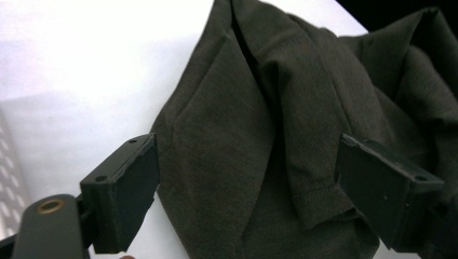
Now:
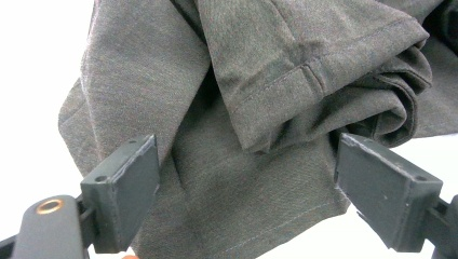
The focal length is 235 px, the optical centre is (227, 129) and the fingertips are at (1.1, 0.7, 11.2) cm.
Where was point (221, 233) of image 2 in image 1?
out of view
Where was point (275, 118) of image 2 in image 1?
[333, 212]
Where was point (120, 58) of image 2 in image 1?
[216, 129]
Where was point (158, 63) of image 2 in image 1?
[241, 133]
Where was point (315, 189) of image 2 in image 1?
[342, 255]
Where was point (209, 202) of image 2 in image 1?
[260, 252]
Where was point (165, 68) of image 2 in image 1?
[246, 138]
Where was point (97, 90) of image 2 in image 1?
[199, 157]
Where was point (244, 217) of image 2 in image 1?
out of view
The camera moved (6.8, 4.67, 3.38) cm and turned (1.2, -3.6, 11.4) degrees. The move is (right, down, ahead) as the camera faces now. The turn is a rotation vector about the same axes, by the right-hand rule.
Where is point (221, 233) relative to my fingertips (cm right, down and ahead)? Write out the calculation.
In image 1: out of view, so can't triangulate
Depth by eye ≈ 13.8 cm
Right of the camera = (x - centre x) × depth / focal length = (221 - 227) × 13.8 / 235 = -0.4 cm
Down from the camera = (y - centre y) × depth / focal length = (233 - 129) × 13.8 / 235 = 6.1 cm
From the fingertips = (right, down, depth) - fingertips = (-0.4, 6.1, 13.8) - (1.1, 0.7, 11.2) = (-1.5, 5.4, 2.6) cm
Between the fingers? no
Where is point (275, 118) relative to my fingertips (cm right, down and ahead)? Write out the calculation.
In image 1: (333, 212)
Lens distortion: small
Corrected for the turn = (333, 212) rotated by (-1.2, 3.6, -11.4) degrees = (368, 195)
Disparity in x = 368 - 275 = 93 px
Pixels from centre = 368 - 227 = 141 px
Depth = (focal length × move right - pixels from centre × move ahead) / disparity = (235 × 6.8 - 141 × 3.38) / 93 = (1598 - 476.58) / 93 = 1121.42 / 93 = 12.1 cm
Right of the camera = (x - centre x) × depth / focal length = (275 - 227) × 12.1 / 235 = 2.5 cm
Down from the camera = (y - centre y) × depth / focal length = (118 - 129) × 12.1 / 235 = -0.6 cm
From the fingertips = (right, down, depth) - fingertips = (2.5, -0.6, 12.1) - (1.1, 0.7, 11.2) = (1.4, -1.3, 0.9) cm
Between the fingers? maybe
